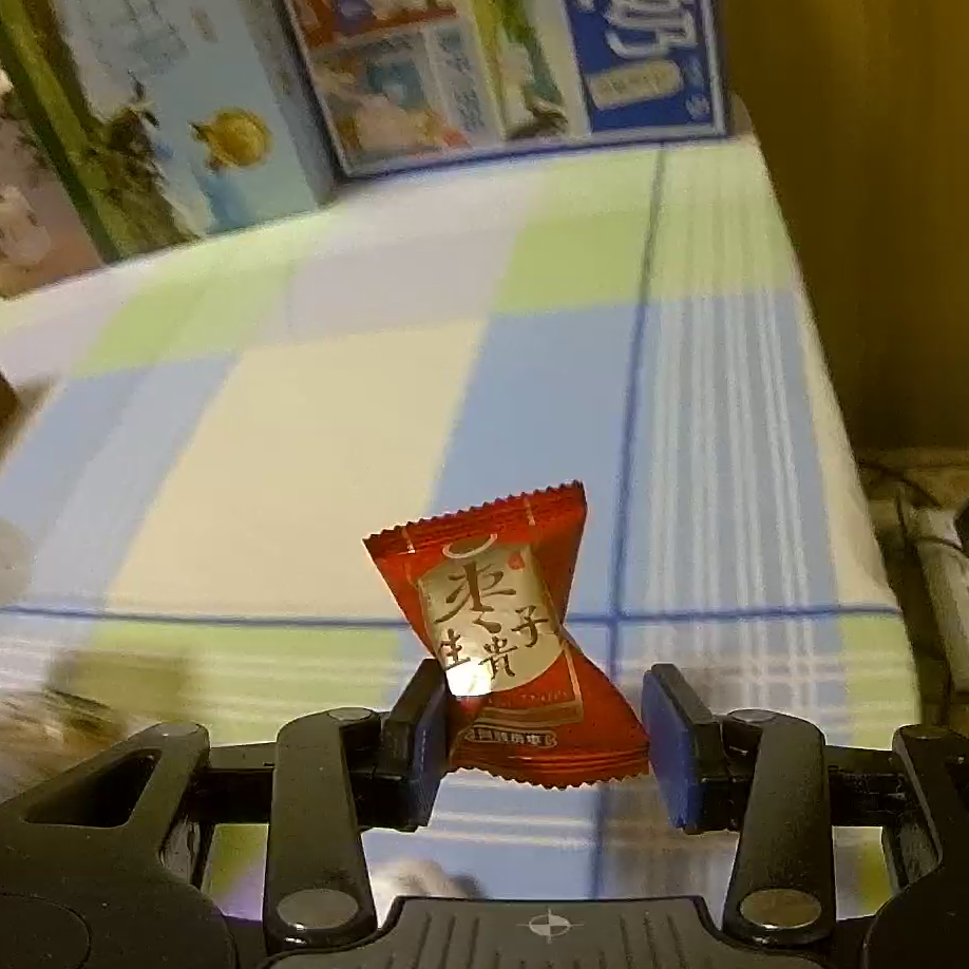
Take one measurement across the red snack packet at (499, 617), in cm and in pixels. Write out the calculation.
Physical size ≈ 5.3 cm
Edge pixels: (472, 509), (542, 785)
Size in the image = √((542 - 472)² + (785 - 509)²) = 285 px
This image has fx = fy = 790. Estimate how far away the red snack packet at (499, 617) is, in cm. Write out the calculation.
Depth = focal length · physical size / size in the image = 790 · 5.3 / 285 = 14.7 cm
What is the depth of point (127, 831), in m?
0.063
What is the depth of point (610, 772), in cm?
13.3
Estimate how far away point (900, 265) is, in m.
0.632
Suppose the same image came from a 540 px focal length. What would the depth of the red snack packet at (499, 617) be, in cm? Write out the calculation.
Depth = focal length · physical size / size in the image = 540 · 5.3 / 285 = 10.0 cm
